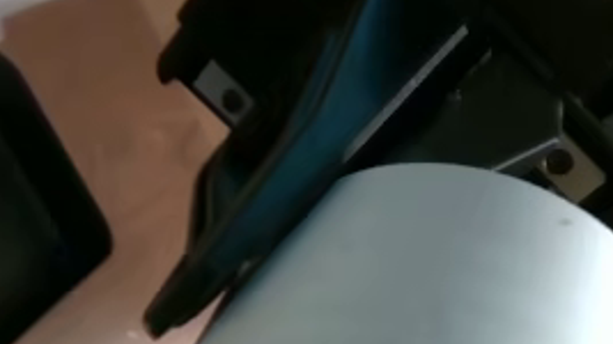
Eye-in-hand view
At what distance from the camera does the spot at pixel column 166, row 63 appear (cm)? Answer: about 18 cm
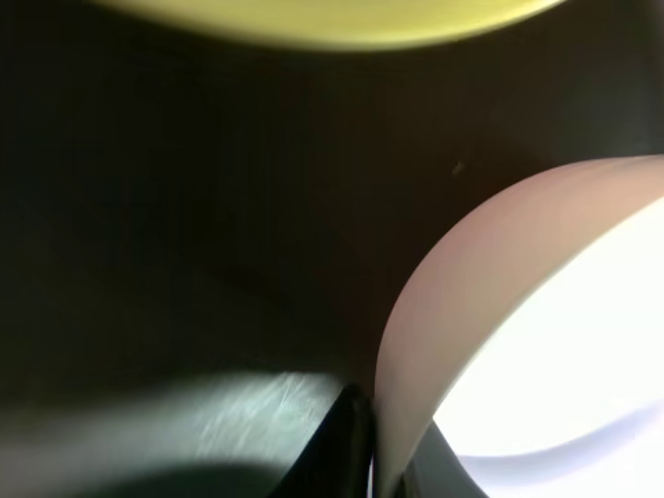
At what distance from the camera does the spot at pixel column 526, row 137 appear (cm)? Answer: about 10 cm
